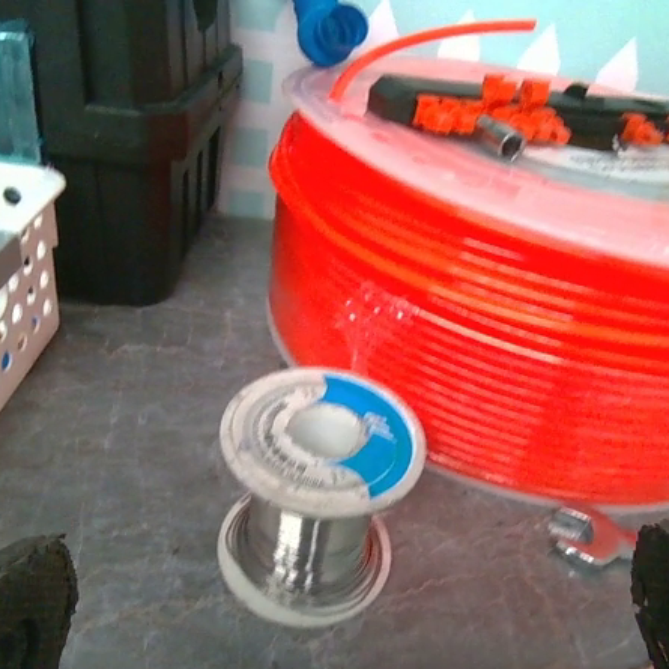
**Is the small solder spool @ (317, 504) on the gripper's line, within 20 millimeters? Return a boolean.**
false

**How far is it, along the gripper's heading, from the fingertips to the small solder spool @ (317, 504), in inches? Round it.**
2

